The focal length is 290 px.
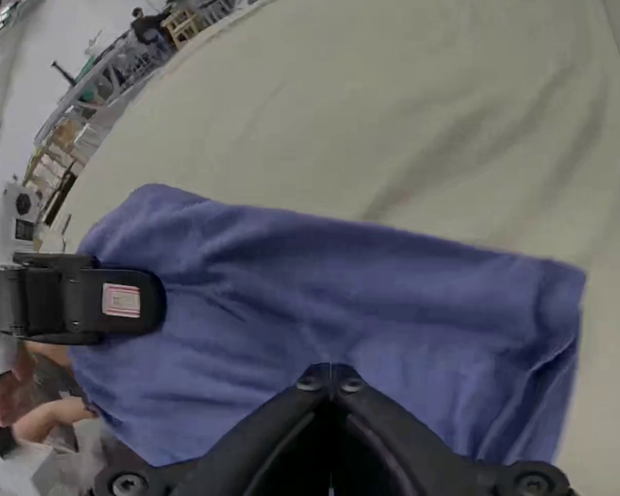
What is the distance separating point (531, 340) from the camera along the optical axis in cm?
12.4

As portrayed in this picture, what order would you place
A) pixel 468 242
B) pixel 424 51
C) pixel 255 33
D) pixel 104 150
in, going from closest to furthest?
pixel 468 242 → pixel 424 51 → pixel 255 33 → pixel 104 150

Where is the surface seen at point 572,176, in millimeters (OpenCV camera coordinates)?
(178, -48, 141)

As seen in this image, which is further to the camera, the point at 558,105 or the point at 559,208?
the point at 558,105

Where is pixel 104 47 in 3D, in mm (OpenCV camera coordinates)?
(-6821, -6382, 6443)

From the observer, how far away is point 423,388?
5.62 inches

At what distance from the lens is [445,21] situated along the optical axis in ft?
0.951

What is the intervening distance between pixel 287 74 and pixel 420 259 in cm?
35.9

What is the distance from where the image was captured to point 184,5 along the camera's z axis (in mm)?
3504

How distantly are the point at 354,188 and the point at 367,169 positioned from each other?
0.020 meters

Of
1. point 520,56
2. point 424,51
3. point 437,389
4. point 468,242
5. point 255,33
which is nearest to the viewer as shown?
point 437,389

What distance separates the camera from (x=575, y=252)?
12.4 cm

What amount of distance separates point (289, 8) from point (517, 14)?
0.634 metres

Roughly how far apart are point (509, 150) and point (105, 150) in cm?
106.8

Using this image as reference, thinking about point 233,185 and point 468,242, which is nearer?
point 468,242

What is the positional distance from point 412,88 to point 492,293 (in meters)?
0.215

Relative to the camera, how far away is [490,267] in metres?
0.147

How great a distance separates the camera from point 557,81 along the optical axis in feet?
0.566

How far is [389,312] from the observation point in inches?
6.77

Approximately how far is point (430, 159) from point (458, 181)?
0.030m

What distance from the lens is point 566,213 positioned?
0.135m

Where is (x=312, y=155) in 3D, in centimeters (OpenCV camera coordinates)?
(0.2, -8.6, 26.6)

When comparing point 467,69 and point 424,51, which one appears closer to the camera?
point 467,69
